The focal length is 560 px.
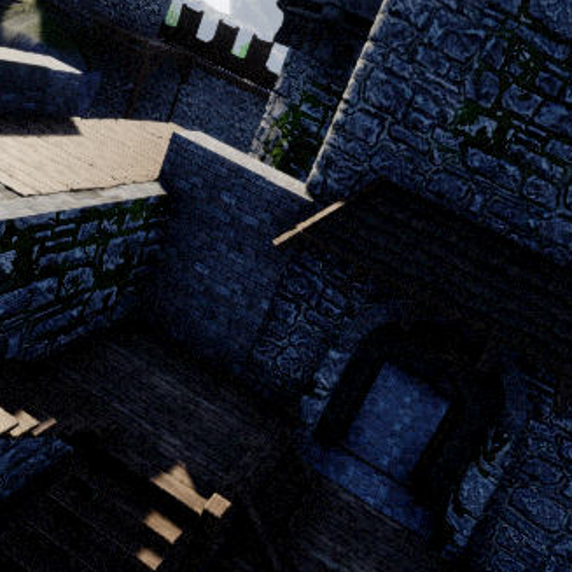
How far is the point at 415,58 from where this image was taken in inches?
337

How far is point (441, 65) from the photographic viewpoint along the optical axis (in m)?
8.44

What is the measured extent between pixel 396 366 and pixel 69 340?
9.53 m

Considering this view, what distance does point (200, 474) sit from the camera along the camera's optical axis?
8.57m

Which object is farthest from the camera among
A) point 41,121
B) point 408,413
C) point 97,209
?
point 408,413

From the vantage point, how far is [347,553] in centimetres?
948

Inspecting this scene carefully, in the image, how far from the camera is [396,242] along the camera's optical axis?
8920mm

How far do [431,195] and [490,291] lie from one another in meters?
1.80

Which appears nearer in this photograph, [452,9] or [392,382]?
[452,9]

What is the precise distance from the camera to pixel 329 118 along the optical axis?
1416cm

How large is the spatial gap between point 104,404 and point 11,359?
1.54 metres

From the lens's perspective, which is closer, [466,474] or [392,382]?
[466,474]

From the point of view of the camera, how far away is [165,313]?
11.3 meters

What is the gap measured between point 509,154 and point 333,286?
365 centimetres

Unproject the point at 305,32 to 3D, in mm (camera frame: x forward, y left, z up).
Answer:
(15023, -548, 7036)

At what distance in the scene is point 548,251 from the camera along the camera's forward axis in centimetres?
856

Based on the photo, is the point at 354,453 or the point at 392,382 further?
the point at 392,382

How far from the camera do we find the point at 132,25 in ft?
80.5

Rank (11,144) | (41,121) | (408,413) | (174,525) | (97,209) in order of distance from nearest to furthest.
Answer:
(174,525), (97,209), (11,144), (41,121), (408,413)

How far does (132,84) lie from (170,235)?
58.2 feet

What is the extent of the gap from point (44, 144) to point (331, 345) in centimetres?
627

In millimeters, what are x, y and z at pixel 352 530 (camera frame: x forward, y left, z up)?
(9966, -1170, -4207)

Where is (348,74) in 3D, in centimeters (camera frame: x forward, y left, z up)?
(1372, -160, 535)
